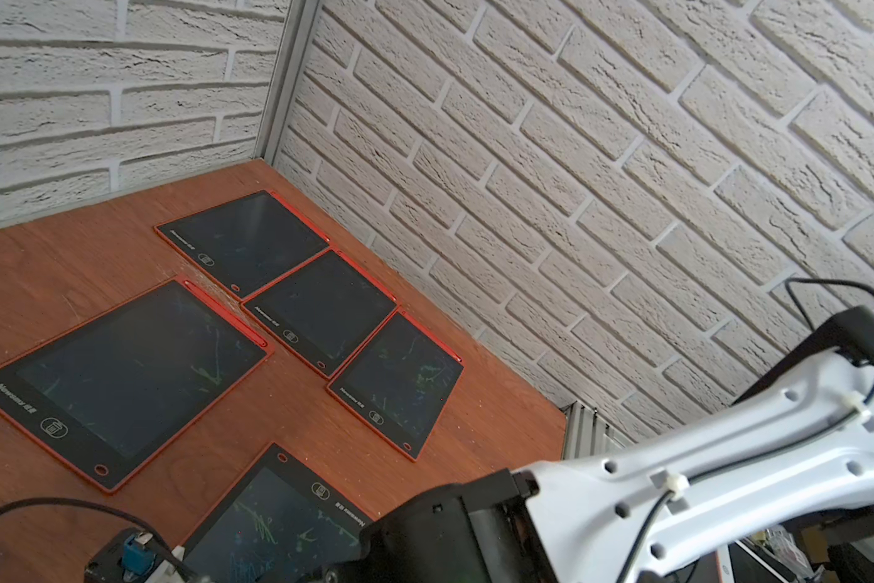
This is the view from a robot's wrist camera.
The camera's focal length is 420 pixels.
Query: What's the distance to the writing tablet seen at (111, 388) from the camera position? Say it as you would aloud.
Result: Forty centimetres.
Query: In this image, is the writing tablet seen at (111, 388) narrower than 32 centimetres? Write 1 for yes and 0 for no.
Result: 1
